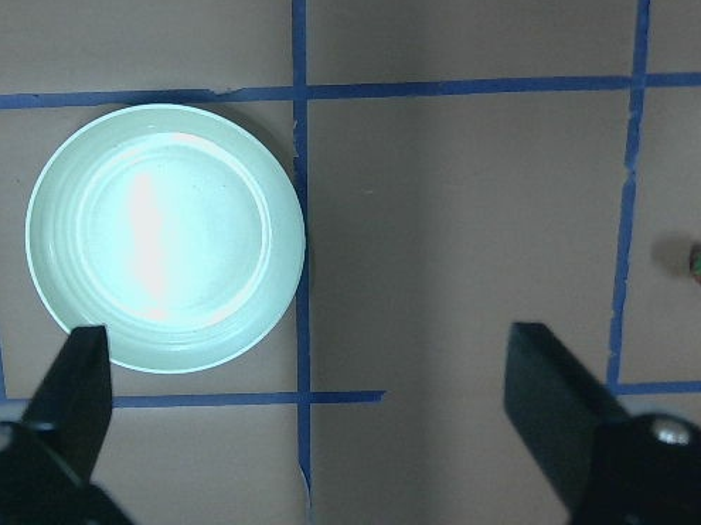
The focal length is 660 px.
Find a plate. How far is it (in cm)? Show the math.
Pixel: (164, 227)
Edge pixels: (26, 239), (303, 239)
Size in the image = 303 - 26 = 277 px
Physical size ≈ 19.8 cm
Depth = focal length × physical size / size in the image = 660 × 19.8 / 277 = 47.2 cm
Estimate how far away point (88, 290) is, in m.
0.493
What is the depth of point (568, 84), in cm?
46.9
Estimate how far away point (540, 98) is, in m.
0.471
